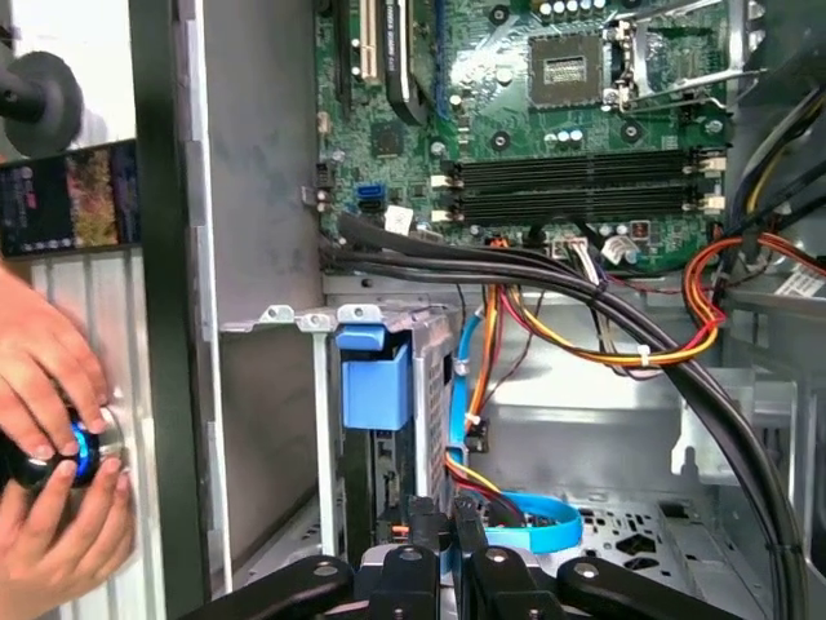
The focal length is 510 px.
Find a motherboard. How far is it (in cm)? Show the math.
Pixel: (480, 122)
Endpoints: (319, 134), (728, 134)
Apparent span = 728 − 319 = 409 px
True span ≈ 24.5 cm
Depth = focal length × true span / apparent span = 510 × 24.5 / 409 = 30.6 cm
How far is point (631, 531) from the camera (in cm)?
29.5
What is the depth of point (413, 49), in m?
0.255
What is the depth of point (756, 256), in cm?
24.5
